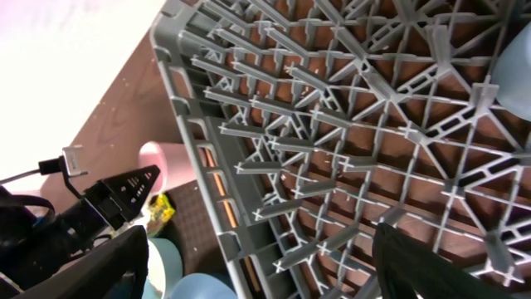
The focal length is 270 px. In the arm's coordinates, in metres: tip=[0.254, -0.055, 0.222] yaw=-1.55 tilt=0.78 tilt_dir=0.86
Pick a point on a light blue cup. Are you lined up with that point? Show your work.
Light blue cup: pixel (511, 73)
Going straight down, the gripper lands at: (394, 193)
Gap right in the picture: about 0.086 m
Gap up in the picture: about 0.090 m
Picture right, in the arm's axes = (cos(yaw), sin(yaw)) = (cos(-1.55), sin(-1.55)) = (0.021, -1.000)
Picture up, in the arm's axes = (-sin(yaw), cos(yaw)) = (1.000, 0.021)
Move = gap right * picture right + gap up * picture up = 0.086 * (0.021, -1.000) + 0.090 * (1.000, 0.021) = (0.092, -0.084) m
New position = tip + move = (0.254, -0.055) + (0.092, -0.084) = (0.346, -0.139) m
Distance to move = sqrt(0.092^2 + (-0.084)^2) = 0.125 m
Lined up (within 0.02 m)? 0.125 >= 0.02, so no
